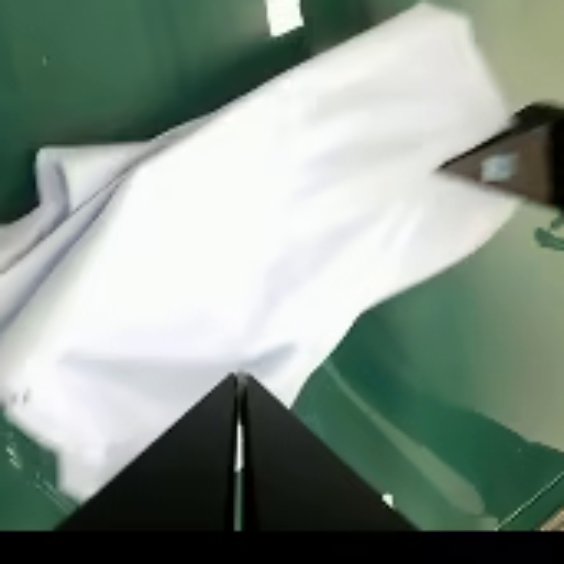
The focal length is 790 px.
(1) Is the surface at 483,380 nearer to the point the photo was taken from than the surface at 463,163?
Solution: Nope
(2) quick q: the surface at 21,21 under 50cm from the cam?
Solution: Yep
(3) how far the surface at 21,21 from the surface at 229,44
Solution: 11.9cm
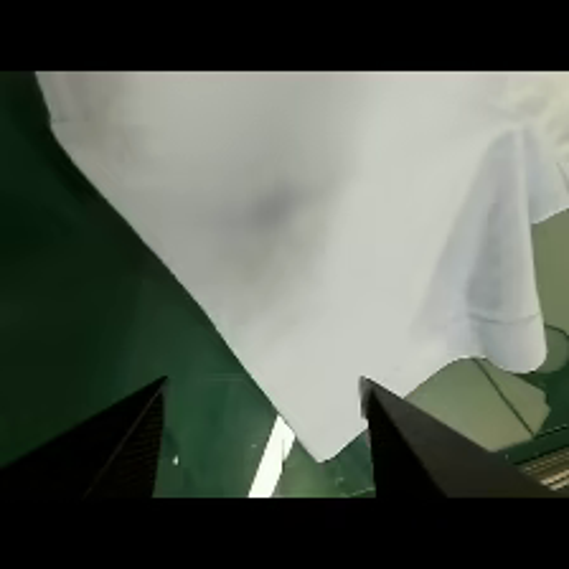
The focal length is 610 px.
(4) Is the surface at 72,270 nearer to the point the photo was taken from than the surface at 514,194?
Solution: Yep
(5) quick q: the surface at 321,471 under 60cm from the cam?
Solution: Yep
(6) how far the surface at 514,194 from the surface at 321,471
Solution: 18.3cm
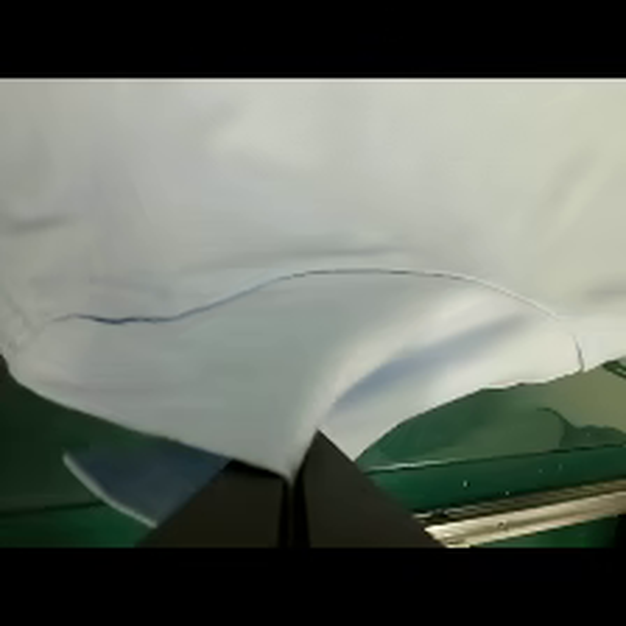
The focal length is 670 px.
(7) quick q: the surface at 51,451 under 38cm from the cam?
Solution: Yep
(8) how far the surface at 51,451 from the surface at 392,451
Solution: 20.5cm
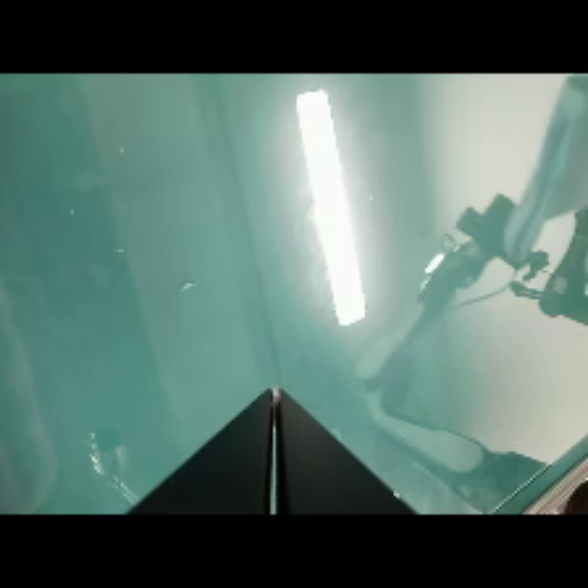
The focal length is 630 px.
(9) quick q: the surface at 59,316 under 90cm from the cam?
Solution: Yep
(10) how far the surface at 85,219 from the surface at 59,316
Solution: 6.1cm
